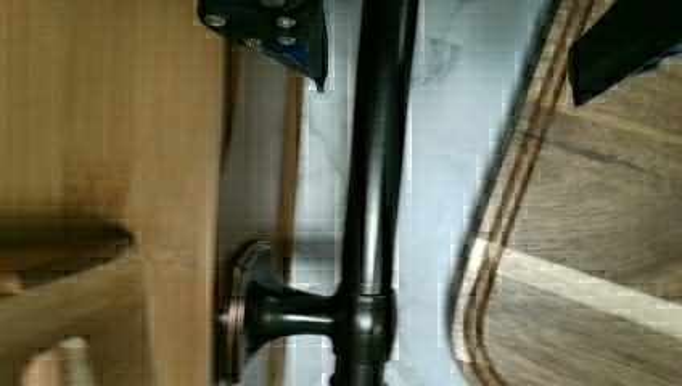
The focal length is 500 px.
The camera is 268 millimeters above the work surface.
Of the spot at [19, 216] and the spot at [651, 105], the spot at [19, 216] is higher.
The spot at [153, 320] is 125 millimeters above the work surface.
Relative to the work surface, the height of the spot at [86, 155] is 124 millimeters.
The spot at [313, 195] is 0 millimeters above the work surface.
